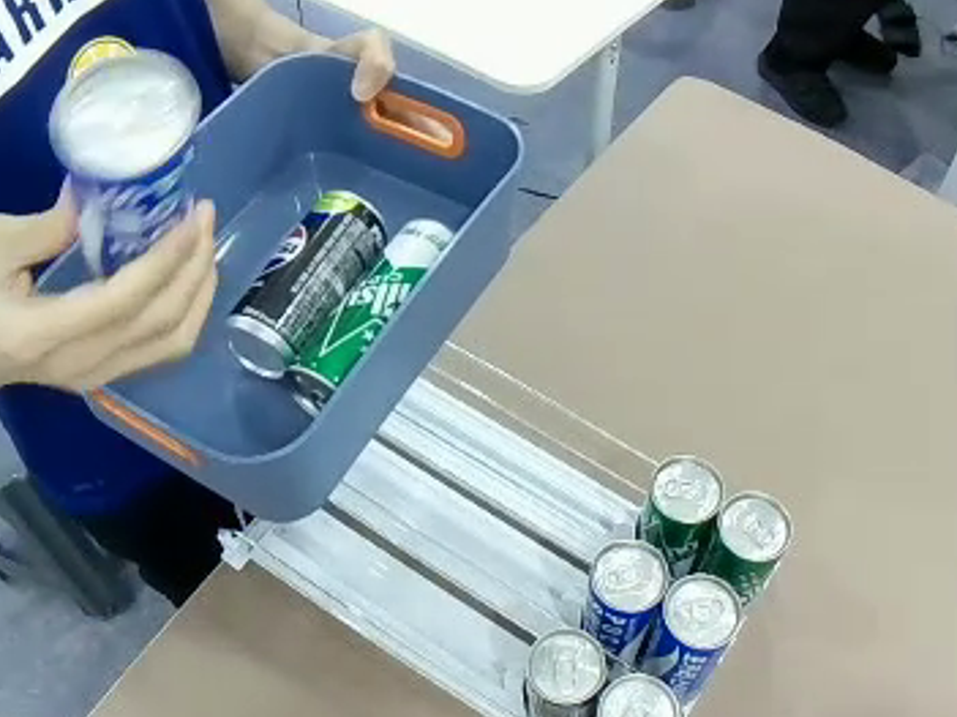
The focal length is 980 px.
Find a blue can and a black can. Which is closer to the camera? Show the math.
Blue can: at (631, 573), depth ≈ 63.2 cm
Black can: at (333, 246), depth ≈ 56.3 cm
Compare the depths: 56.3 < 63.2
Answer: black can
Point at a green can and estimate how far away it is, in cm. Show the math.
Pixel: (751, 538)
Opposite edges: (718, 526), (779, 563)
Size in pixels = √((779 − 718)² + (563 − 526)²) = 71 px
Actual size ≈ 4.8 cm
Distance from the camera = focal length × actual size / size in pixels = 980 × 4.8 / 71 = 66.3 cm
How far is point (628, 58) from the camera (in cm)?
241.6
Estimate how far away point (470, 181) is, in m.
0.622
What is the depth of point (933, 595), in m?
0.778
